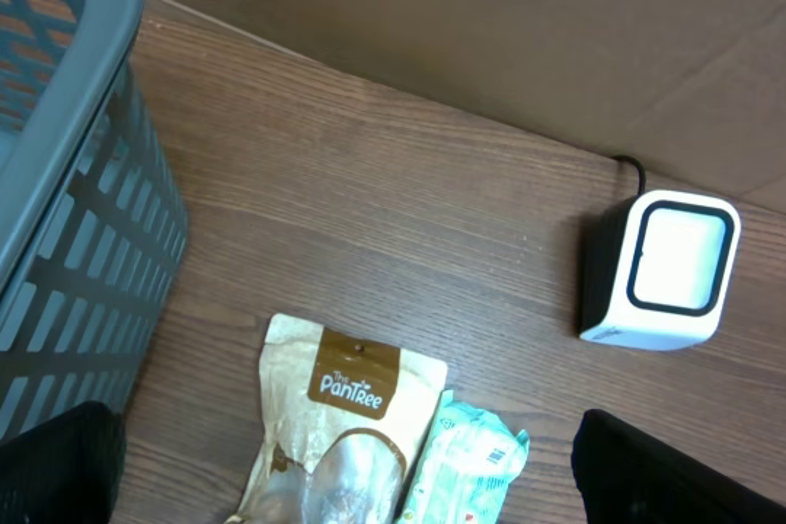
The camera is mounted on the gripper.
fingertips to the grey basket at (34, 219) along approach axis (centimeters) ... 6.9
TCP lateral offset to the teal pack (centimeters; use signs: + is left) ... -10.3
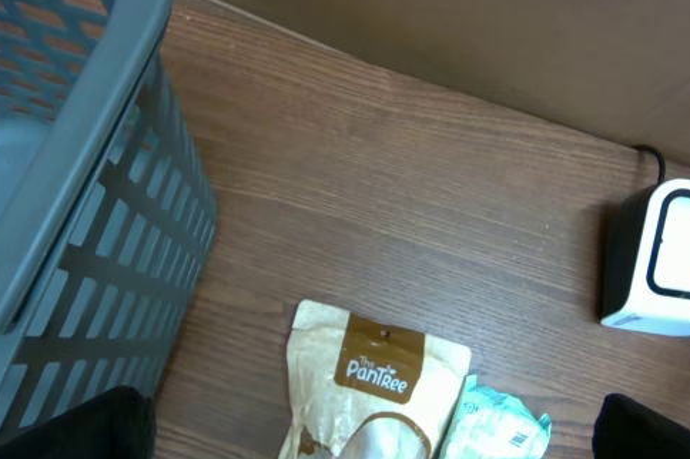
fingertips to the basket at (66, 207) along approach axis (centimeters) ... 5.5
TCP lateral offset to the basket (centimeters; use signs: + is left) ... 8.8
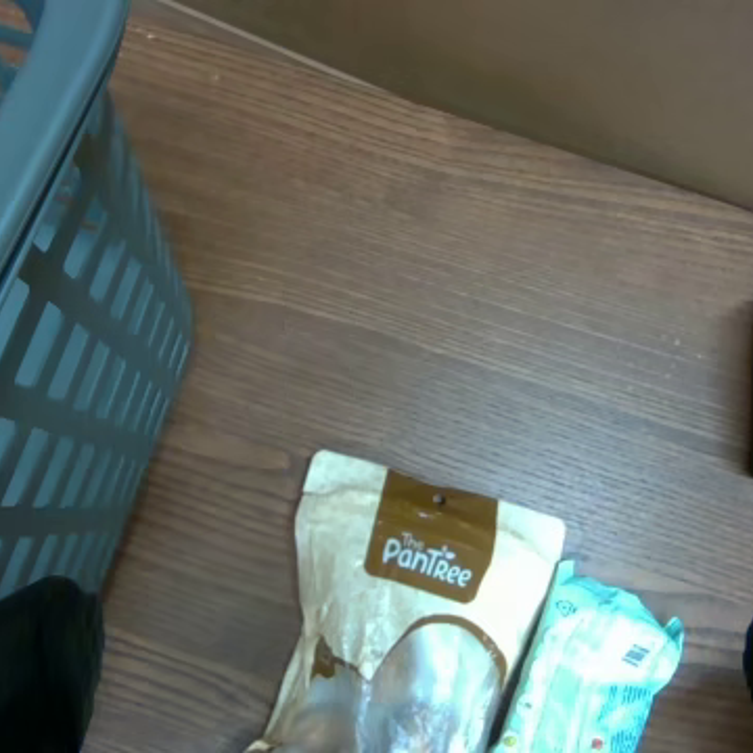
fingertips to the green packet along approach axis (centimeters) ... 19.8
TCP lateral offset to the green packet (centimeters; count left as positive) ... -10.3
